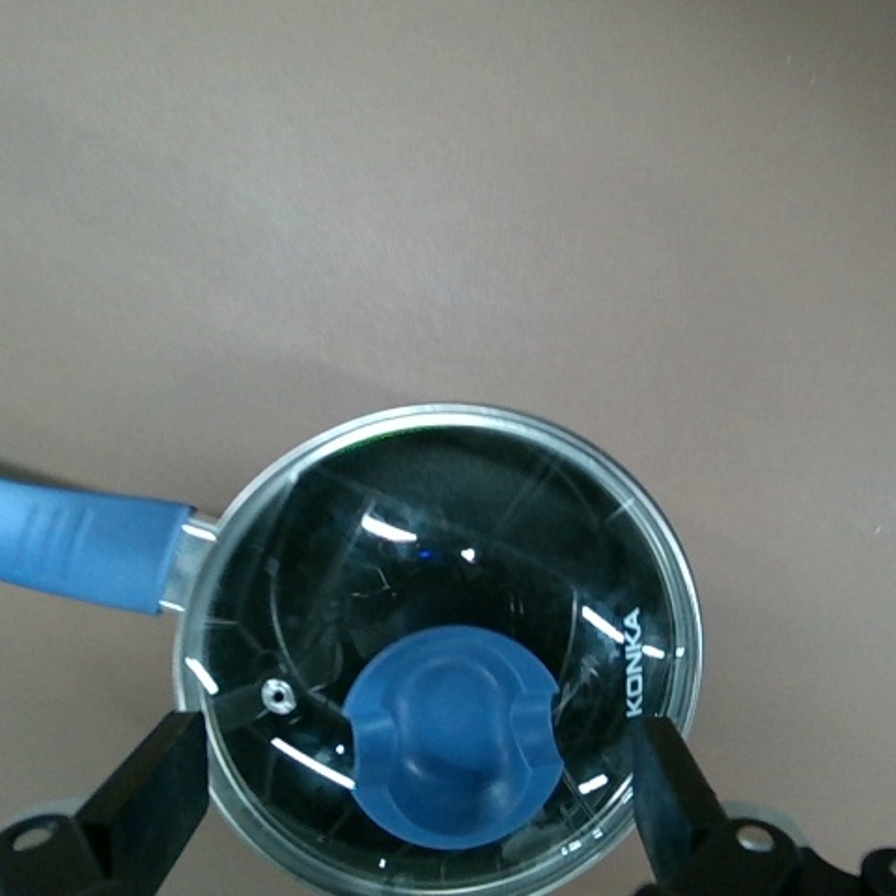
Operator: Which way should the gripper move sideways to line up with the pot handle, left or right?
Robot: Left.
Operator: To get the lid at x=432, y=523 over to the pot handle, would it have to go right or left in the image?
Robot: Left.
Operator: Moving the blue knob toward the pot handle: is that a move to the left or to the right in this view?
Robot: Left.
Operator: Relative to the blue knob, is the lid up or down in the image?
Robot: Up.
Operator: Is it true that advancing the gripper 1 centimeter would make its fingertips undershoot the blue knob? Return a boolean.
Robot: True
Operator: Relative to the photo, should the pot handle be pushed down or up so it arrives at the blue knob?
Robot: Down.
